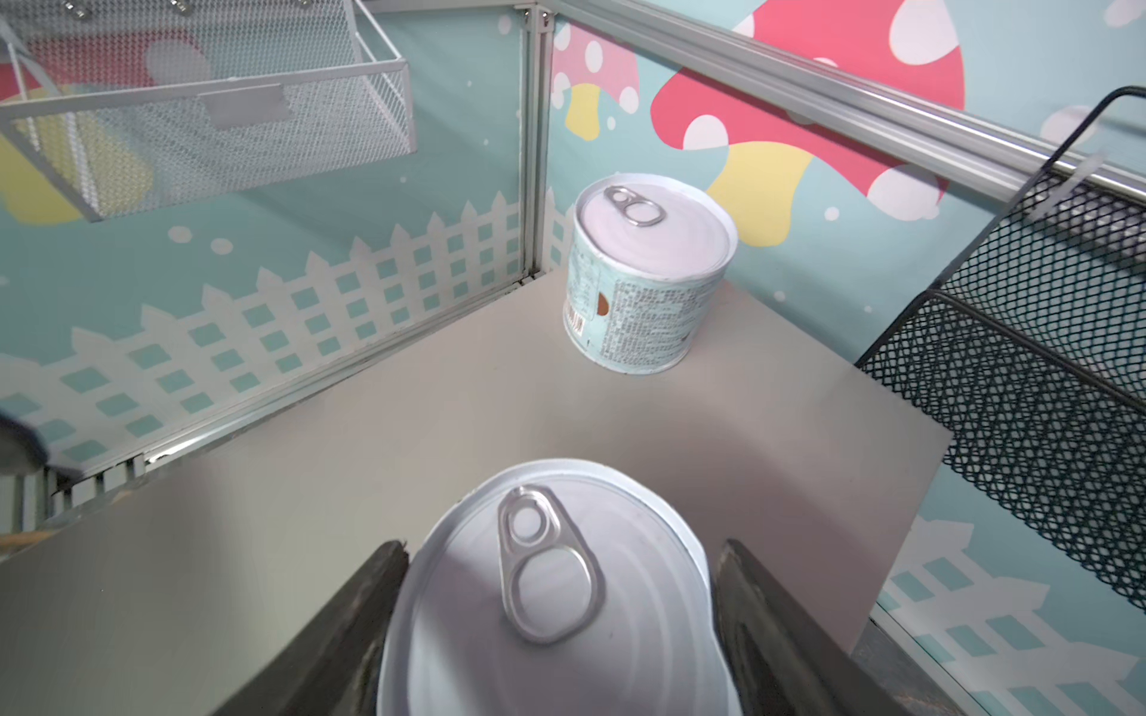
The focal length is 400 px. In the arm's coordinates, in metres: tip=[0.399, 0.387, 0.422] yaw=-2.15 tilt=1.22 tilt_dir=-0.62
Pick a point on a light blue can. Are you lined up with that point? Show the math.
Light blue can: pixel (645, 279)
Where the gripper would land if it went straight down: (558, 570)
Error right in the picture ~ 0.035 m
Error up in the picture ~ 0.100 m
Picture right, in the arm's axes = (cos(yaw), sin(yaw)) = (cos(-2.15), sin(-2.15)) = (-0.547, -0.837)
Picture up, in the arm's axes = (-sin(yaw), cos(yaw)) = (0.837, -0.547)
Move = error right * picture right + error up * picture up = 0.035 * (-0.547, -0.837) + 0.100 * (0.837, -0.547) = (0.065, -0.084) m
Goal = tip + move = (0.399, 0.387) + (0.065, -0.084) = (0.464, 0.303) m
Distance to move = sqrt(0.065**2 + (-0.084)**2) = 0.106 m
Lined up (within 0.02 m)? 0.106 >= 0.02, so no
